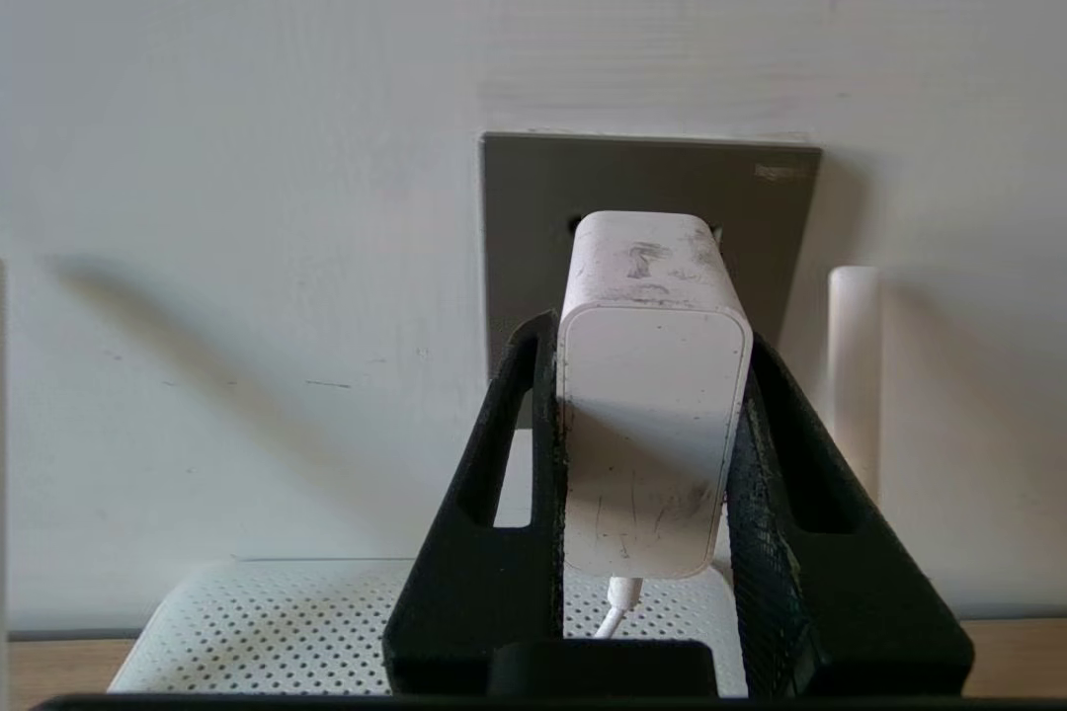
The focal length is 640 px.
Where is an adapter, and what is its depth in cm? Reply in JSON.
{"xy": [651, 394], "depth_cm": 10.1}
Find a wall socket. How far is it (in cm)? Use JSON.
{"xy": [541, 197], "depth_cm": 16.6}
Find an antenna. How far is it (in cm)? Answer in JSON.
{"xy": [853, 375], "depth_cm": 19.2}
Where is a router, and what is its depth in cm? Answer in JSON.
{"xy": [274, 633], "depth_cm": 22.1}
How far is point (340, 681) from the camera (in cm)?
20.9
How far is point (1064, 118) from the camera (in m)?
0.17
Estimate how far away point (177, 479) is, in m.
0.22
